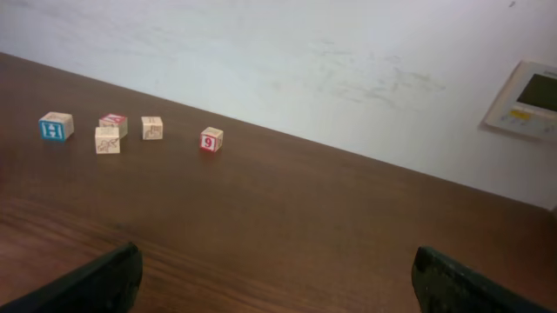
The image puts point 20,194 at a depth of 31 centimeters.
Comparing point 157,234 and point 83,284, the more distant object is point 157,234.
Checking point 275,102 against point 36,132, the one with less depth is point 36,132.
The depth at point 447,209 is 51 centimeters.
distance from point 275,102 to point 36,132 is roughly 41 centimeters
